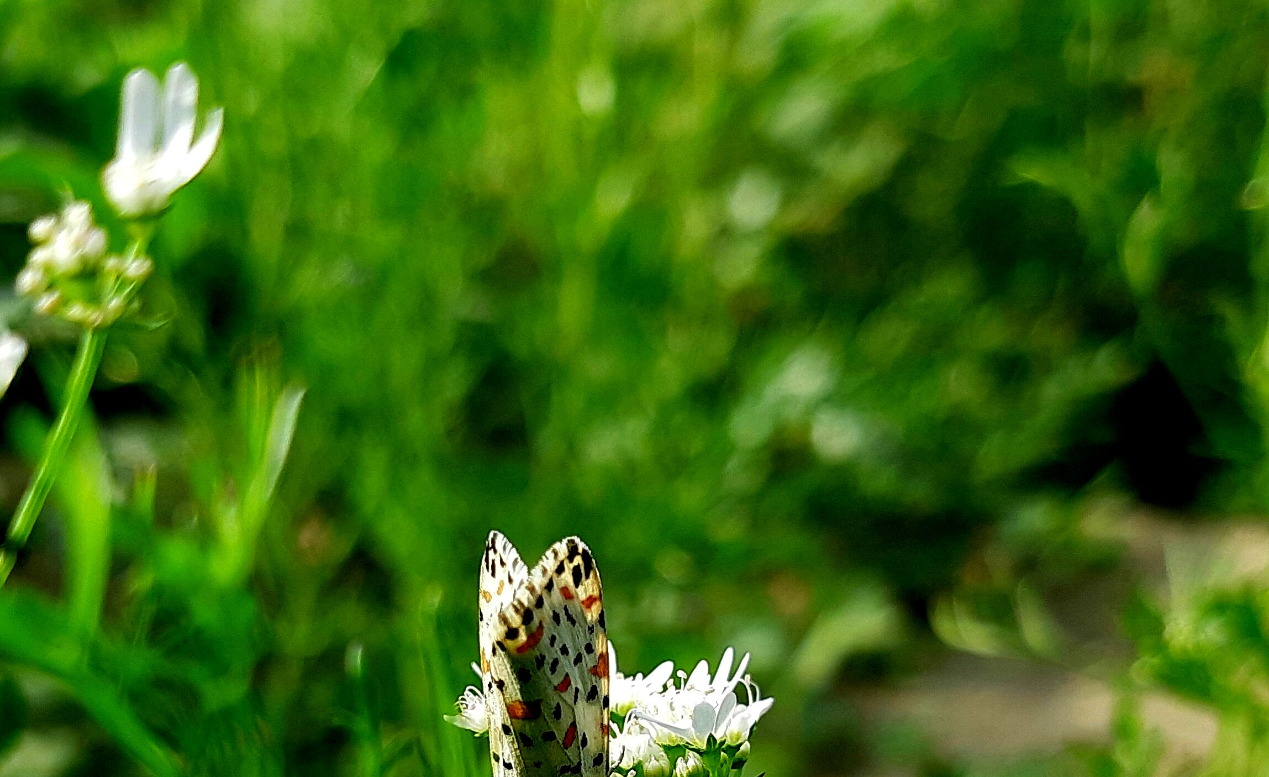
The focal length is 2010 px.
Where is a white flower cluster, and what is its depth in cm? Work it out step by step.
Position in the image: (131, 192)
Endpoints: (54, 314), (191, 73)
Size in pixels = √((191 - 54)² + (314 - 73)²) = 277 px
Real size ≈ 1.9 cm
Depth = focal length × real size / size in pixels = 2010 × 1.9 / 277 = 13.8 cm
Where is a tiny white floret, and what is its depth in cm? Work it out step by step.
Position in the image: (157, 141)
Endpoints: (132, 216), (184, 64)
Size in pixels = √((184 - 132)² + (216 - 64)²) = 161 px
Real size ≈ 1.1 cm
Depth = focal length × real size / size in pixels = 2010 × 1.1 / 161 = 13.7 cm
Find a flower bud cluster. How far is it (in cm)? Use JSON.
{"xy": [79, 271], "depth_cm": 13.4}
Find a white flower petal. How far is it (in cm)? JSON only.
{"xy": [179, 108], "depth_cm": 13.9}
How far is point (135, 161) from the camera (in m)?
0.137
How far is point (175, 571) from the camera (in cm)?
17.8
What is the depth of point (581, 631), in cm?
12.3
